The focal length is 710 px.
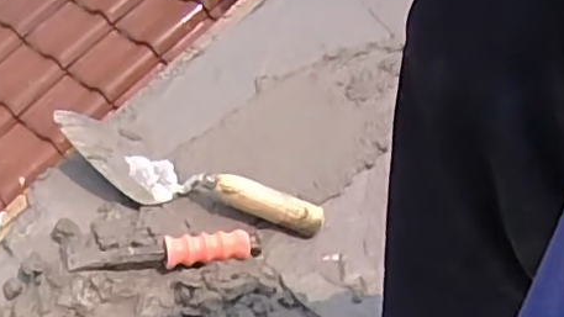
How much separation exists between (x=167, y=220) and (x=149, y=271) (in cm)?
7.2

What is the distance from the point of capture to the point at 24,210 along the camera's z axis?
2.436 feet

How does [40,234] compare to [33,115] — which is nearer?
[40,234]

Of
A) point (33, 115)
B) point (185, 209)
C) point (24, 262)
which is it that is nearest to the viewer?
point (24, 262)

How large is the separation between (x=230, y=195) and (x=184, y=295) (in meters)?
0.129

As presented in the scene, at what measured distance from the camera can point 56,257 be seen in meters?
0.725

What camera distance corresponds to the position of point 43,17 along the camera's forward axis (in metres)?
2.570

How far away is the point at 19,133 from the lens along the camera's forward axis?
93.69 inches

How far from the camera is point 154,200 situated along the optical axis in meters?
0.777

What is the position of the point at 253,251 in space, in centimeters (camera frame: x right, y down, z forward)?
(-3.1, 9.9, 75.0)

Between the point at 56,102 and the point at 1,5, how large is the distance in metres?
0.517

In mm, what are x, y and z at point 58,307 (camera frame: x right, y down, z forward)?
(-218, 147, 667)

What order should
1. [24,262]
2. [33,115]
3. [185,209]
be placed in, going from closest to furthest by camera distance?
[24,262] → [185,209] → [33,115]

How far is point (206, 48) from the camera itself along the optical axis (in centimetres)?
98.0

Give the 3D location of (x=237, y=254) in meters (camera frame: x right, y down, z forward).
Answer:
(-0.048, 0.102, 0.747)

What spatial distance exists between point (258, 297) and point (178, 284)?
83mm

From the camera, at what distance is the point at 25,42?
250.0cm

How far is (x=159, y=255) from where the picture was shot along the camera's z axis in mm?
715

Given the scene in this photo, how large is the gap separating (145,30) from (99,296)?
1966mm

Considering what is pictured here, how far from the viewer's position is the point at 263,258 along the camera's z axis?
2.446 feet

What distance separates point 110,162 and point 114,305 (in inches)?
6.71

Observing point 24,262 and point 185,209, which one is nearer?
point 24,262
